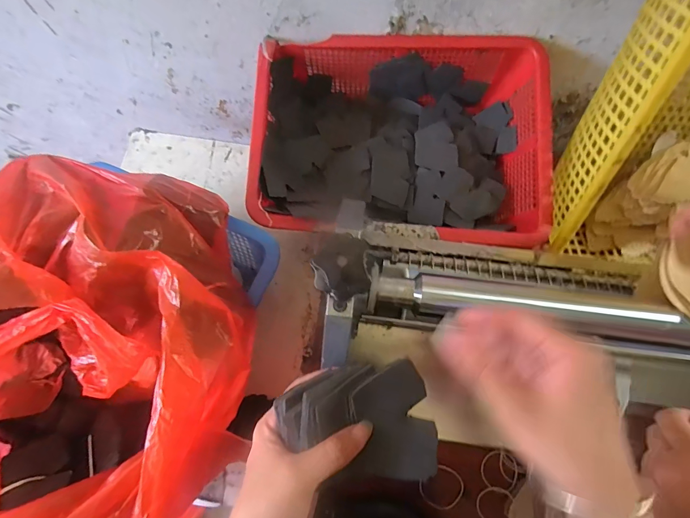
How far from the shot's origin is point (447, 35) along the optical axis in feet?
1.672

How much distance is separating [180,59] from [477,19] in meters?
0.452

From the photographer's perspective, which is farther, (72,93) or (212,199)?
(72,93)

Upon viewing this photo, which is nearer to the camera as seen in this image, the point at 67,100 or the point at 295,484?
the point at 295,484

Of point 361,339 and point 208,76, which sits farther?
point 208,76

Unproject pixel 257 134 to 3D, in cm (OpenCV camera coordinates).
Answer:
(-11.9, -17.0, 49.4)

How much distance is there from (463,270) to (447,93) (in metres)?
0.335

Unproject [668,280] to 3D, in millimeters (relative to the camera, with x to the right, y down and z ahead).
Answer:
(307, 20, 345)

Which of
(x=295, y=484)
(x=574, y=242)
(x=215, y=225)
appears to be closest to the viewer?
(x=295, y=484)

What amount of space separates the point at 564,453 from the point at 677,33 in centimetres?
37.9

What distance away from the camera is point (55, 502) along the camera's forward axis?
0.309 m

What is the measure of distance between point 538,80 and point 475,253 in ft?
0.881

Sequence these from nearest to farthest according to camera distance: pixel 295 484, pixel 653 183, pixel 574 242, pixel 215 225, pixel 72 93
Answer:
pixel 295 484, pixel 215 225, pixel 653 183, pixel 574 242, pixel 72 93

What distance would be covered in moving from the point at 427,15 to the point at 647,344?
1.517 feet

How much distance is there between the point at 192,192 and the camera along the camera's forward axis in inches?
16.13

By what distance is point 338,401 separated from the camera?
0.803ft

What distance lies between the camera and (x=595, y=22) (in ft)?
1.612

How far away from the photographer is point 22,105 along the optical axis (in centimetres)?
73.0

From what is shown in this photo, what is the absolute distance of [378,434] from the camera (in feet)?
0.852

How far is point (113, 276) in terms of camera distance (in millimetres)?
319

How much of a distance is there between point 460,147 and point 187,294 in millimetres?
423

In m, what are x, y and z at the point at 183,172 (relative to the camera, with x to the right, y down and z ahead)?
(-0.279, -0.151, 0.628)

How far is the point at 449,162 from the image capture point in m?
0.525
